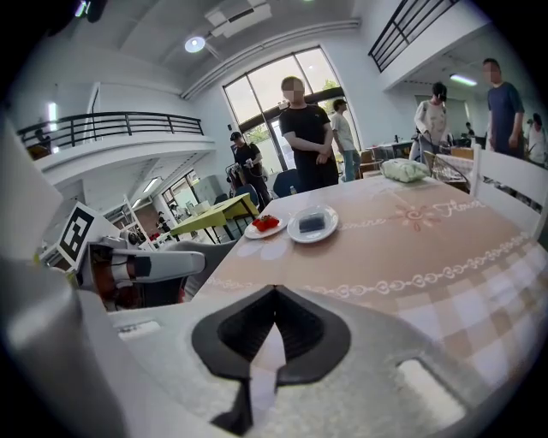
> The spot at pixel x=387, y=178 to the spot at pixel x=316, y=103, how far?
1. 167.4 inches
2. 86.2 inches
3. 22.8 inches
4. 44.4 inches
1.
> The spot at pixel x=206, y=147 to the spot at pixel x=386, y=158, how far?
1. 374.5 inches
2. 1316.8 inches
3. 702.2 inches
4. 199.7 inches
4.
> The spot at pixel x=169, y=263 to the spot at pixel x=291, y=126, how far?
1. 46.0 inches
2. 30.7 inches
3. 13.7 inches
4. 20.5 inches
1.
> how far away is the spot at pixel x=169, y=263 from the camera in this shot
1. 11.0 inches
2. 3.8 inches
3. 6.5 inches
2.
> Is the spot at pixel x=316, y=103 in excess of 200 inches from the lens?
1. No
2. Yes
1.
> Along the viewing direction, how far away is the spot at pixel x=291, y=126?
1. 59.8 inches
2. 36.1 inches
2.
